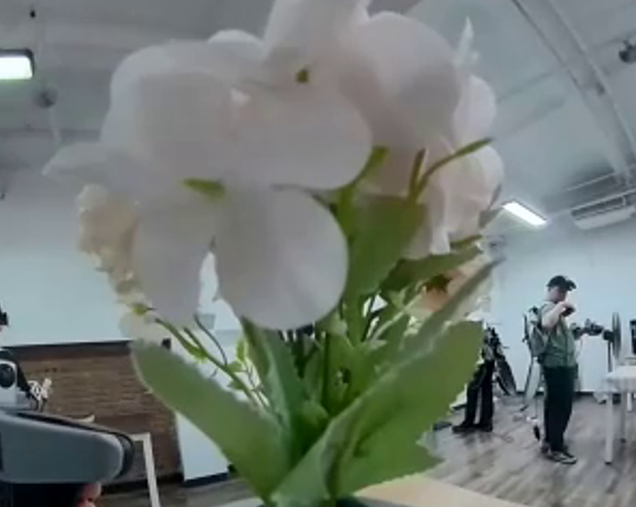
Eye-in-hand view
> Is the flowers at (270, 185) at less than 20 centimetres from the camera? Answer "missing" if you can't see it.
Yep
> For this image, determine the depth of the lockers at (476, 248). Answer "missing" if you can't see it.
missing
